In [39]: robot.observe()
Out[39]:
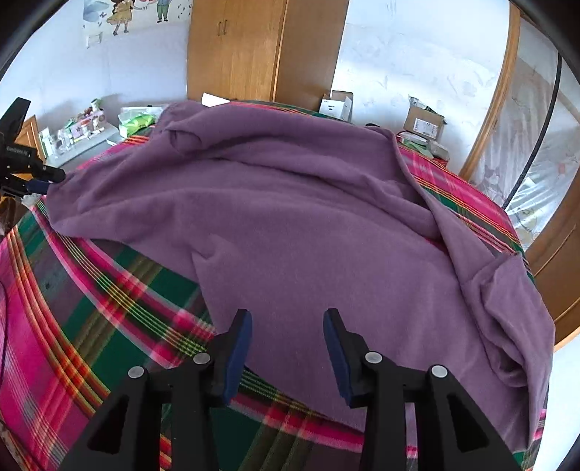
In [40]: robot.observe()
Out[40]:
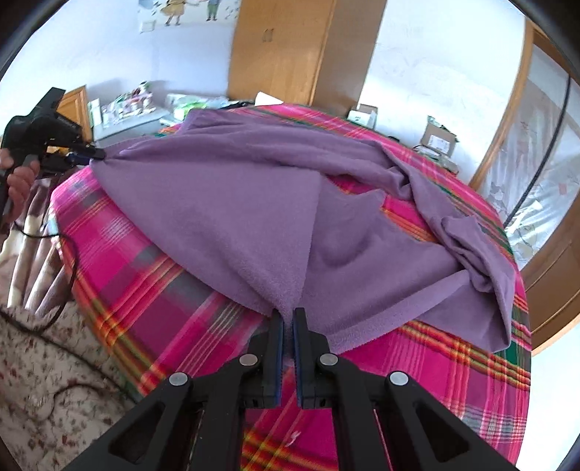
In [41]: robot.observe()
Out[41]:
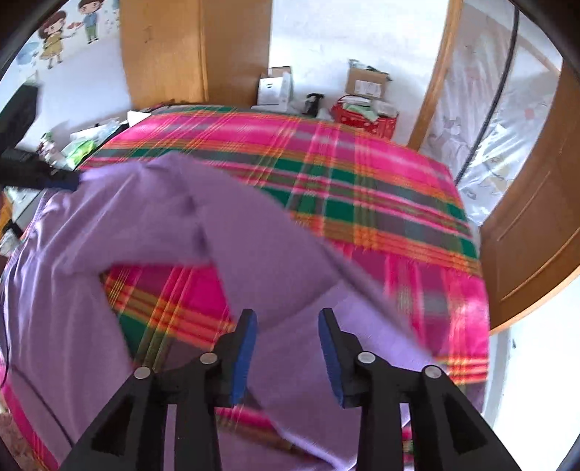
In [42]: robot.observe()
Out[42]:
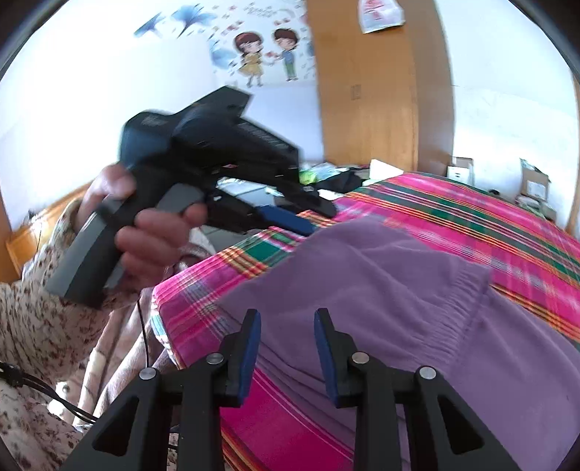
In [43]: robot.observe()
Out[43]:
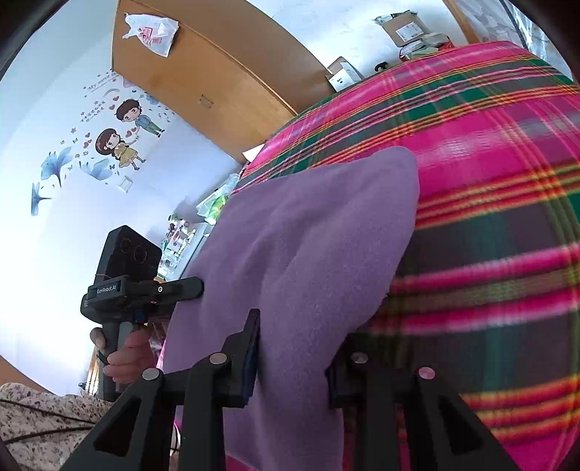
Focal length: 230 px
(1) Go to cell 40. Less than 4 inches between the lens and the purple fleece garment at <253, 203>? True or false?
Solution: false
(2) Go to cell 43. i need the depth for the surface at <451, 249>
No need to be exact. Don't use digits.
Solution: five inches
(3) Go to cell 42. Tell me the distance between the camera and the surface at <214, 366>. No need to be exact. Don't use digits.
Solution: three inches
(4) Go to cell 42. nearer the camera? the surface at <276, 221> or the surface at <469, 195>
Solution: the surface at <276, 221>
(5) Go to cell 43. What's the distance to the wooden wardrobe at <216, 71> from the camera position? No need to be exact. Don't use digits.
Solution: thirty-six inches
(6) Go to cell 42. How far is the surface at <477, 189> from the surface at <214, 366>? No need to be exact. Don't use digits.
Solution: twenty-seven inches
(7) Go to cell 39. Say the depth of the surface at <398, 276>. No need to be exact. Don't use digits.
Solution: six inches
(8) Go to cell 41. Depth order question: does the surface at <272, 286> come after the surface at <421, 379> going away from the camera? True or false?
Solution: true
